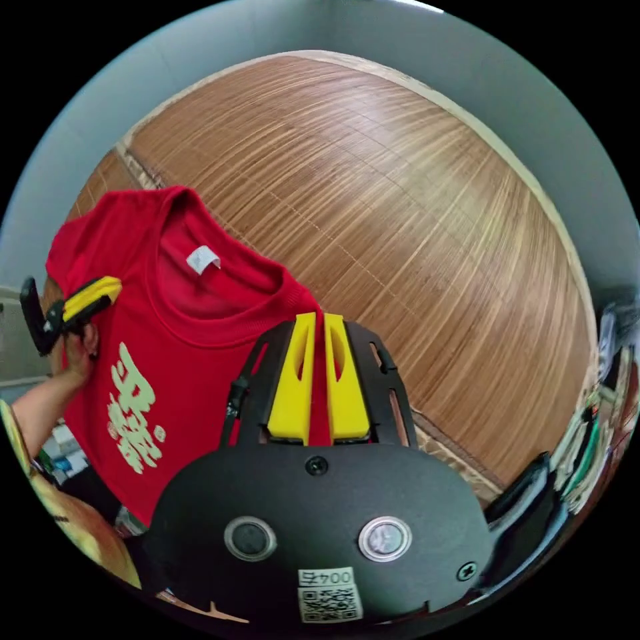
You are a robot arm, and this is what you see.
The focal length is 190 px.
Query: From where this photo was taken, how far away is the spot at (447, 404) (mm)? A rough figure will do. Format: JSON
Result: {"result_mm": 149}
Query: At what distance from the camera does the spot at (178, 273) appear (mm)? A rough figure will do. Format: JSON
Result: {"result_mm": 143}
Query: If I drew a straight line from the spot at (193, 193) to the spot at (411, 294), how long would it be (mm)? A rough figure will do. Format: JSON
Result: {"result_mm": 228}
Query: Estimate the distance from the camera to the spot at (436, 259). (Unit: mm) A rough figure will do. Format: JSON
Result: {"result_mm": 152}
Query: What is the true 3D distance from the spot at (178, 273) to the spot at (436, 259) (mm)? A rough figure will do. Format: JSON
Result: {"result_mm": 245}
